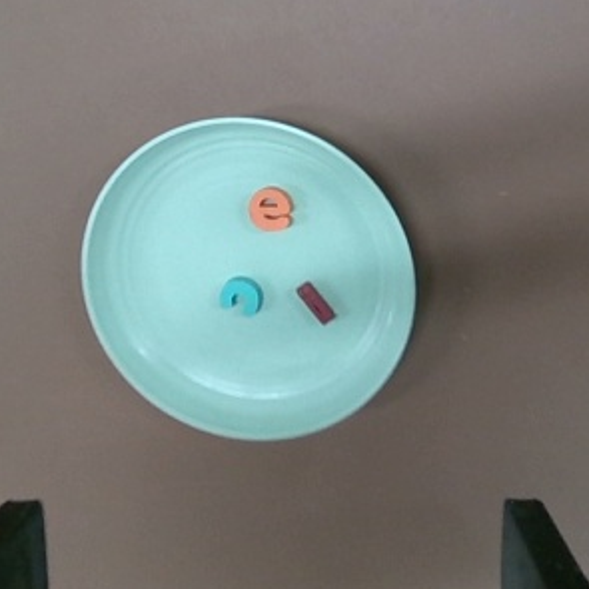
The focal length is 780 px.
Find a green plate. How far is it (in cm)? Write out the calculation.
Pixel: (170, 234)
Opposite edges: (82, 278), (414, 278)
Size in pixels = 414 − 82 = 332 px
True size ≈ 19.6 cm
Distance from the camera = focal length × true size ÷ size in pixels = 780 × 19.6 ÷ 332 = 46.0 cm
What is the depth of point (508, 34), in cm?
42.0
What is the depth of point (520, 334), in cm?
46.4
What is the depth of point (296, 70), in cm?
43.9
